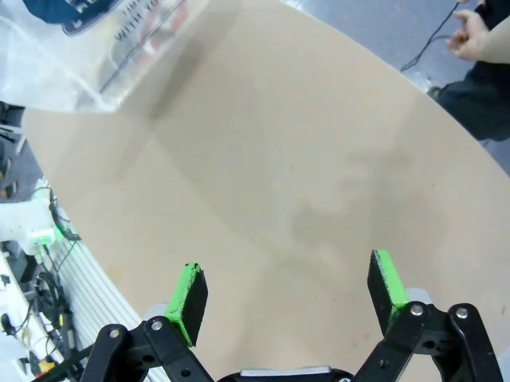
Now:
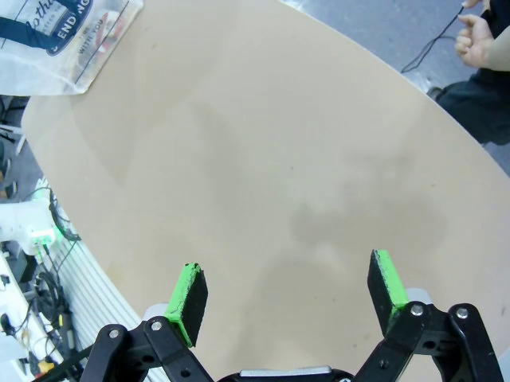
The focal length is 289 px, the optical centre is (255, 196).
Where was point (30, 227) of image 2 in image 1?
[30, 227]
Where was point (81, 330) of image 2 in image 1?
[82, 330]
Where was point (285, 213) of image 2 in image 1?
[285, 213]
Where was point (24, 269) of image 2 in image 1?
[24, 269]
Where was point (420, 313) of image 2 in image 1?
on the gripper
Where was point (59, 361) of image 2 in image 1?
[59, 361]
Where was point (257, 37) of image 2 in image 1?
[257, 36]
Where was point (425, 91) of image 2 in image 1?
[425, 90]
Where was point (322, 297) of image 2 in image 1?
[322, 296]
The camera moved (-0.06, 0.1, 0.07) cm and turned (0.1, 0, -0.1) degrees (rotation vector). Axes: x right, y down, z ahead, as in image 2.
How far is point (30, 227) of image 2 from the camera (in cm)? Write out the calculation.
In image 1: (30, 227)
Lens distortion: too large to triangulate
Estimated depth ≈ 67.6 cm
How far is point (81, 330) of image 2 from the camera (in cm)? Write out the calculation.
In image 1: (82, 330)
Lens distortion: too large to triangulate
Estimated depth ≈ 72.6 cm
